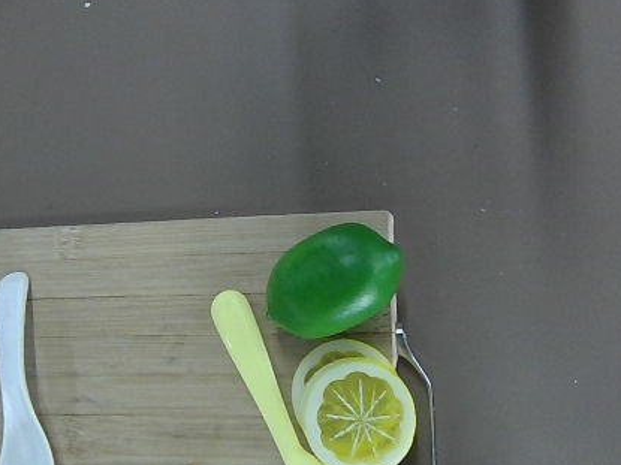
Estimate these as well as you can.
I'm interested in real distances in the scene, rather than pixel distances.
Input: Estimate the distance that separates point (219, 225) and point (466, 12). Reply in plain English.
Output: Around 17.6 cm.
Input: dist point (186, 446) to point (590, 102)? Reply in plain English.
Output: Around 28.5 cm.
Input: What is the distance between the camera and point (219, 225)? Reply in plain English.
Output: Close to 38.4 cm.
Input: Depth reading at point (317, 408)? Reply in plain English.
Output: Close to 34.9 cm.
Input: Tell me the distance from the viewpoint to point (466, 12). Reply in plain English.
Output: I'd estimate 37.8 cm.
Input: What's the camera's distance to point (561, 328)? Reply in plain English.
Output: 35.6 cm or so.
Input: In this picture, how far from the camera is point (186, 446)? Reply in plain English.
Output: 37.9 cm.
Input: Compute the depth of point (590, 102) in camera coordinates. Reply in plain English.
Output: 36.1 cm, roughly.
